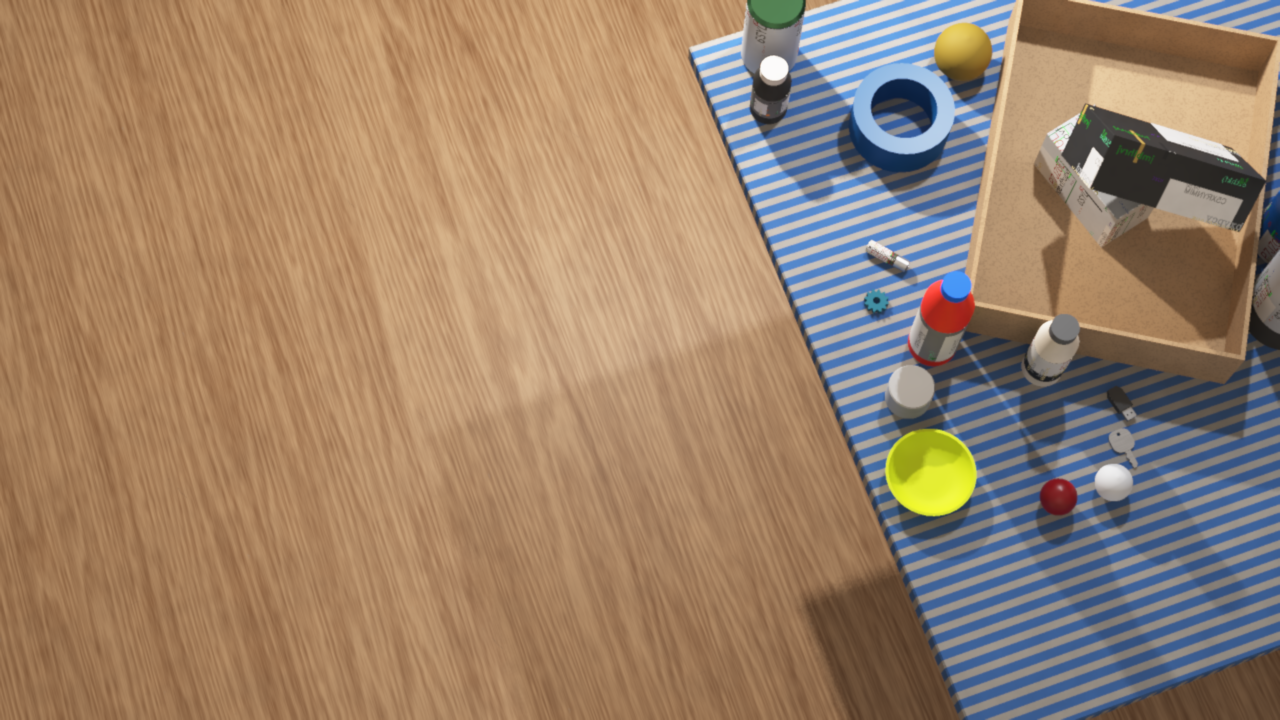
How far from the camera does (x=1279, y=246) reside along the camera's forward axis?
2.157 metres

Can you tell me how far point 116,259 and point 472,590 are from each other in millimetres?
767

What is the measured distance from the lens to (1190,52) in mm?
2281

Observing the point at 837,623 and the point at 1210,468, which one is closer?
the point at 1210,468

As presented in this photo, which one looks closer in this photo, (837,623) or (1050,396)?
(1050,396)

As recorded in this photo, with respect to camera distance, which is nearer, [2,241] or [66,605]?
[66,605]

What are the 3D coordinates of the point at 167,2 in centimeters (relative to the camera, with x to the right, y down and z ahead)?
(-76.7, -58.0, 317.6)

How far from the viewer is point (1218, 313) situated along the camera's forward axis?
7.156 ft

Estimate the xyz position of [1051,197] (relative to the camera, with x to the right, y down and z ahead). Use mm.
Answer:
(469, -185, 2229)

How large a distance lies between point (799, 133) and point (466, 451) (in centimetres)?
88.6

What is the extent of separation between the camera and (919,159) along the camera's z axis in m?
2.216

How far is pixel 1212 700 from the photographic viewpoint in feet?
9.172

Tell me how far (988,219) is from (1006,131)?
0.376 feet

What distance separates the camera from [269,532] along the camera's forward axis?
9.411 ft

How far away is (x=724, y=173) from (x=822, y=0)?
0.353 m

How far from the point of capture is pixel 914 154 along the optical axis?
2199mm

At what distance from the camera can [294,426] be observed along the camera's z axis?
2.926 metres
